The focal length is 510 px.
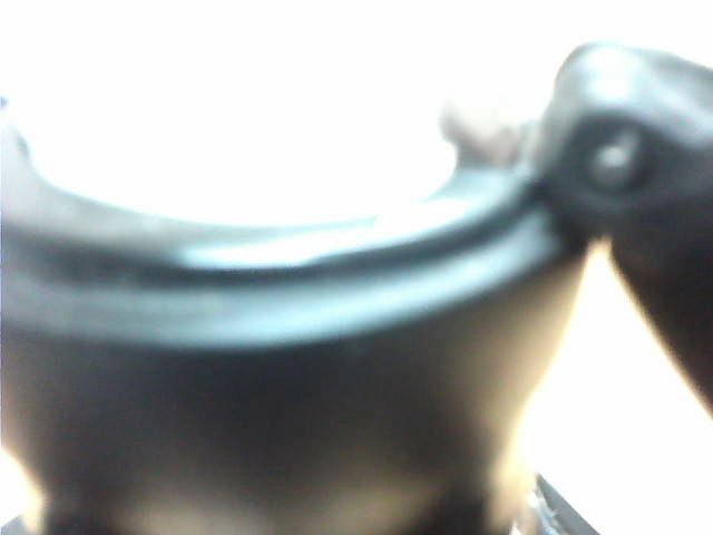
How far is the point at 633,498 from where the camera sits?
242mm

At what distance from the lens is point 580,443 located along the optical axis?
269 mm

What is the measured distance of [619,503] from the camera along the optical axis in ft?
0.788

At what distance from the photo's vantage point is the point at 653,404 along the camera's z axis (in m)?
0.293

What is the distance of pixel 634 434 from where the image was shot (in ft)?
0.901

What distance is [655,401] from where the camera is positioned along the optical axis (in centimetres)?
29.4

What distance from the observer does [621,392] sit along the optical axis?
30.0 centimetres

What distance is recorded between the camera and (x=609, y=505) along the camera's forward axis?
0.240 m

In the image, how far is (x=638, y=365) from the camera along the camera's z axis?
12.60 inches
